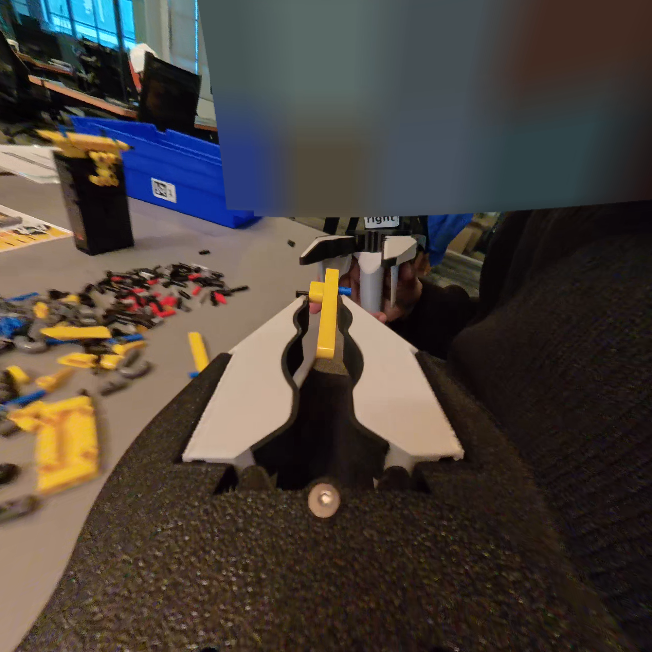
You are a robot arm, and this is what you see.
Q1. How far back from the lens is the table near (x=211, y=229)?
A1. Relative to the camera, the table near (x=211, y=229) sits at a depth of 0.485m.

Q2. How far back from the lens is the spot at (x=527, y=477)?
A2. Relative to the camera, the spot at (x=527, y=477) sits at a depth of 0.060m.

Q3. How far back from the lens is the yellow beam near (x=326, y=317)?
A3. Relative to the camera, the yellow beam near (x=326, y=317) sits at a depth of 0.138m.

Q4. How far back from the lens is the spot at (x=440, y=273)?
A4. Relative to the camera, the spot at (x=440, y=273) sits at a depth of 3.092m.

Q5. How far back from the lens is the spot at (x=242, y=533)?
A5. Relative to the camera, the spot at (x=242, y=533) sits at a depth of 0.047m.

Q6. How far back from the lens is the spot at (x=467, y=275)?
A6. Relative to the camera, the spot at (x=467, y=275) sits at a depth of 3.317m.

